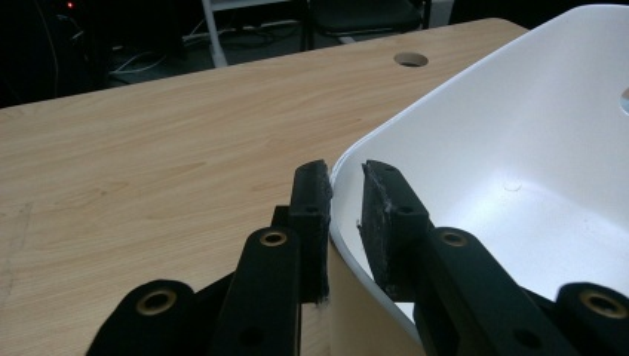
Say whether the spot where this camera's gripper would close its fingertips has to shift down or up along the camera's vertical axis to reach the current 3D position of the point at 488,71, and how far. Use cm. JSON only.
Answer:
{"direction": "up", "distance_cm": 7.6}

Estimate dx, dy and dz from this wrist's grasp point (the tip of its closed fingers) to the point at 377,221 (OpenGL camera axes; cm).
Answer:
(0.7, -0.4, 2.7)

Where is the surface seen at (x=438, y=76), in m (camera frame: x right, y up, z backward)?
(0.170, 0.141, -0.441)

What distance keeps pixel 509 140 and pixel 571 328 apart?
245 mm

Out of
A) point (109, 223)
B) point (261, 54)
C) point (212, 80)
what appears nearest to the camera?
point (109, 223)

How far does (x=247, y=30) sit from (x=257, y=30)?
68 mm

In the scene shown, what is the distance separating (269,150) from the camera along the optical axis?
33.3 cm

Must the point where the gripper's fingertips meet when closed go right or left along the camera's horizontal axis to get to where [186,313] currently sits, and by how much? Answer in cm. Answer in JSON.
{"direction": "left", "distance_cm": 3.2}

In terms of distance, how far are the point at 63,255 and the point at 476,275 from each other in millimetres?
298

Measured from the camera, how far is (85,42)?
1511 millimetres

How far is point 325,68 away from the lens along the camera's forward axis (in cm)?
45.9

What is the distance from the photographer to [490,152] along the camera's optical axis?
0.25 metres

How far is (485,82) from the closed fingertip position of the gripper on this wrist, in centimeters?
15.5

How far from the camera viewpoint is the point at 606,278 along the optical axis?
0.22m

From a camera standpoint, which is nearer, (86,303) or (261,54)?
(86,303)

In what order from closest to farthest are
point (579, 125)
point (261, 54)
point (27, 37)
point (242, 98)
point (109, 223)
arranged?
point (579, 125) < point (109, 223) < point (242, 98) < point (27, 37) < point (261, 54)

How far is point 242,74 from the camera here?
450mm

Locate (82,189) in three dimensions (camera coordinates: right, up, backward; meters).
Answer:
(-0.217, -0.010, -0.299)

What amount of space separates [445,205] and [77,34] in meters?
1.82

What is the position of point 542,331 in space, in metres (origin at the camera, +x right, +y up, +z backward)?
(0.034, -0.023, -0.048)

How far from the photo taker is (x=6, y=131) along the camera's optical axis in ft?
1.20

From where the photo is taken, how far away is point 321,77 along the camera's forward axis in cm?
44.1

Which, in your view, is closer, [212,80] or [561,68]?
[561,68]

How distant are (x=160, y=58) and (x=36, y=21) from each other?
0.82 metres

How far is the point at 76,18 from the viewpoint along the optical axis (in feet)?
4.89

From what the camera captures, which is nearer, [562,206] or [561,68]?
[561,68]

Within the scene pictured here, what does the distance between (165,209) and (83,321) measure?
0.322ft
